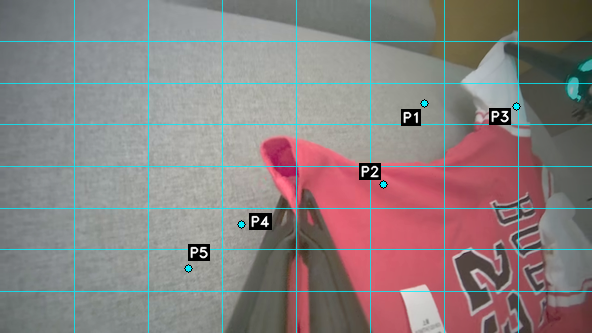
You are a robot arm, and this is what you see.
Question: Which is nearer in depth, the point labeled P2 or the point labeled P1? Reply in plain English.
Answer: Comparing the point labeled P2 and the point labeled P1, the smaller distance from the camera belongs to the point labeled P2.

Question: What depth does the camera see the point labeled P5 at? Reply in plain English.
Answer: The range from the camera to the point labeled P5 is 10.9 cm.

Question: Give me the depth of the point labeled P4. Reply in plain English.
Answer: From the lens, the point labeled P4 is about 12.6 cm away.

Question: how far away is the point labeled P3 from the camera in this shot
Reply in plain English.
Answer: The point labeled P3 appears at a camera distance of 24.8 cm.

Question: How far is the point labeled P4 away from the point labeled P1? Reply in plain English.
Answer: The point labeled P1 lies at a distance from the point labeled P4 of about 24.2 cm.

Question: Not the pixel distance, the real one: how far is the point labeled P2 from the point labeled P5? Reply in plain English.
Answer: The actual distance between the point labeled P2 and the point labeled P5 is close to 13.3 cm.

